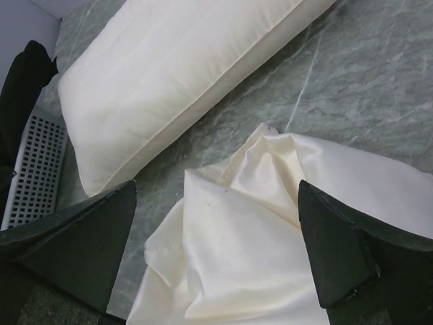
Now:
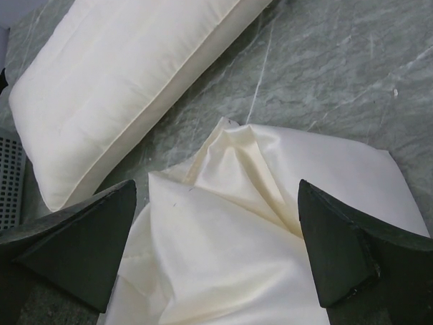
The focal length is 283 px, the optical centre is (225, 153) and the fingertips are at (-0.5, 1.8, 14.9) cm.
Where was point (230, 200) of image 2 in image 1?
[264, 206]
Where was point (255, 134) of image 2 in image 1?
[295, 143]
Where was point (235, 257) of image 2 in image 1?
[267, 262]
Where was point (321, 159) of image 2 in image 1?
[362, 176]
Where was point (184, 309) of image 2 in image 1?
[211, 306]
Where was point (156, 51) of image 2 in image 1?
[204, 53]
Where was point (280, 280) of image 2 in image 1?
[309, 291]
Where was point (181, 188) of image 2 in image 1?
[217, 189]
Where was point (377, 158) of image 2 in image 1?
[420, 181]
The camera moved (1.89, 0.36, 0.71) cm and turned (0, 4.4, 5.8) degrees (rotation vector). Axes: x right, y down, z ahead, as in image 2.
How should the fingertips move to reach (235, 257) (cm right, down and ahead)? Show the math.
Match in image 1: (267, 262)
Lens distortion: small
Corrected for the turn = (267, 262) rotated by (0, -4.4, -5.8) degrees = (256, 257)
Disparity in x = 256 - 235 = 21 px
Pixels from centre = 256 - 225 = 31 px
Depth = (focal length * move right - pixels from centre * move ahead) / disparity = (283 * 1.89 - 31 * 0.71) / 21 = (534.87 - 22.01) / 21 = 512.86 / 21 = 24.4 cm
Right of the camera = (x - centre x) * depth / focal length = (235 - 225) * 24.4 / 283 = 0.9 cm
Down from the camera = (y - centre y) * depth / focal length = (257 - 153) * 24.4 / 283 = 9.0 cm
From the fingertips = (right, down, depth) - fingertips = (0.9, 9.0, 24.4) - (-0.5, 1.8, 14.9) = (1.4, 7.2, 9.5) cm
If I closed now, would that point be between the fingertips? no
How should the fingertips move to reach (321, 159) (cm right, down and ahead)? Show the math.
Match in image 1: (362, 176)
Lens distortion: small
Corrected for the turn = (362, 176) rotated by (0, -4.4, -5.8) degrees = (338, 163)
Disparity in x = 338 - 321 = 17 px
Pixels from centre = 338 - 225 = 113 px
Depth = (focal length * move right - pixels from centre * move ahead) / disparity = (283 * 1.89 - 113 * 0.71) / 17 = (534.87 - 80.23) / 17 = 454.64 / 17 = 26.7 cm
Right of the camera = (x - centre x) * depth / focal length = (321 - 225) * 26.7 / 283 = 9.1 cm
Down from the camera = (y - centre y) * depth / focal length = (159 - 153) * 26.7 / 283 = 0.6 cm
From the fingertips = (right, down, depth) - fingertips = (9.1, 0.6, 26.7) - (-0.5, 1.8, 14.9) = (9.6, -1.2, 11.8) cm
If I closed now, would that point be between the fingertips? no
